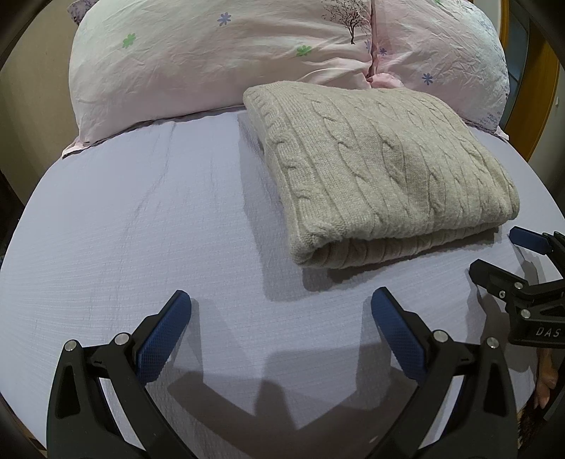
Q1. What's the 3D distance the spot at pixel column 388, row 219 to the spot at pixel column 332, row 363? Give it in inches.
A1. 3.1 in

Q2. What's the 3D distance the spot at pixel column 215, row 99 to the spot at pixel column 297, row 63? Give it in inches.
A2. 4.7 in

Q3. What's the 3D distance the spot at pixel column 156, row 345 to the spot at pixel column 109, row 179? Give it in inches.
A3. 8.0 in

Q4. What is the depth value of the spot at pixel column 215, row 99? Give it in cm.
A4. 24.0 cm

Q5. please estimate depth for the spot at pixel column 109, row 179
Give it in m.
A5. 0.178 m

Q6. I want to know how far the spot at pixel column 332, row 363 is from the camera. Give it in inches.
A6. 3.8 in

